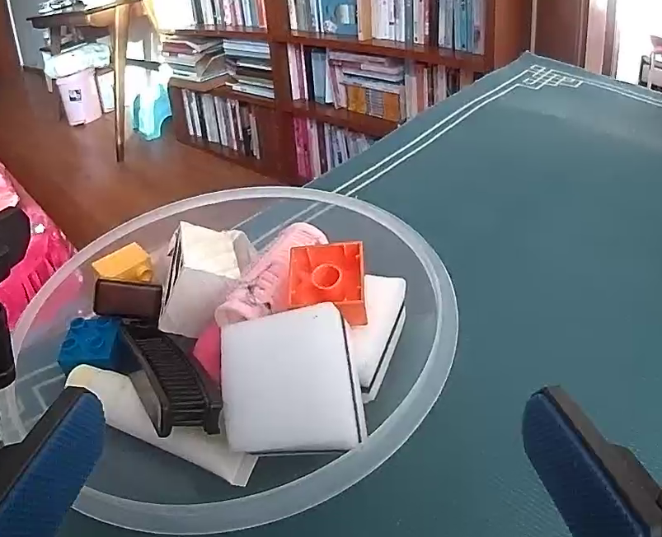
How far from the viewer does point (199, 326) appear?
24.1cm

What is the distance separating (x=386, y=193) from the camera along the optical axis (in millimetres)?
365

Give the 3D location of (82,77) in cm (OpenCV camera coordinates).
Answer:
(-146.7, -112.4, 257.5)

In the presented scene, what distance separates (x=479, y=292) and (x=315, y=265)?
0.104 metres

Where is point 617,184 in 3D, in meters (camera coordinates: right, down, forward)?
(0.224, -0.063, 0.347)

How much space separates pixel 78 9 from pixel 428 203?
2.351 meters

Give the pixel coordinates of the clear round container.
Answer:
(426, 347)

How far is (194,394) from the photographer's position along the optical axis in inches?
7.21

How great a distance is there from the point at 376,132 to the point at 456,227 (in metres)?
1.211

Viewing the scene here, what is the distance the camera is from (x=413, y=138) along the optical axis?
435 millimetres

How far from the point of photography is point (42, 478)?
7.4cm

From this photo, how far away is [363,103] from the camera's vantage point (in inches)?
59.44

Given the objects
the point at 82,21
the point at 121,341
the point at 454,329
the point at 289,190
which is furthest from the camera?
the point at 82,21

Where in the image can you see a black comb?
[179,372]

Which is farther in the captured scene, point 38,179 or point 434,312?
point 38,179

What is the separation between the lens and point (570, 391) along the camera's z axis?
21.3cm

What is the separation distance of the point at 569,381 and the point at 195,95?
2177mm

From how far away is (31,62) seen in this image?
13.241 feet

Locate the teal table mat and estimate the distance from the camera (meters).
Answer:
(649, 273), 0.267 meters

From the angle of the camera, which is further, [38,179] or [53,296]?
[38,179]
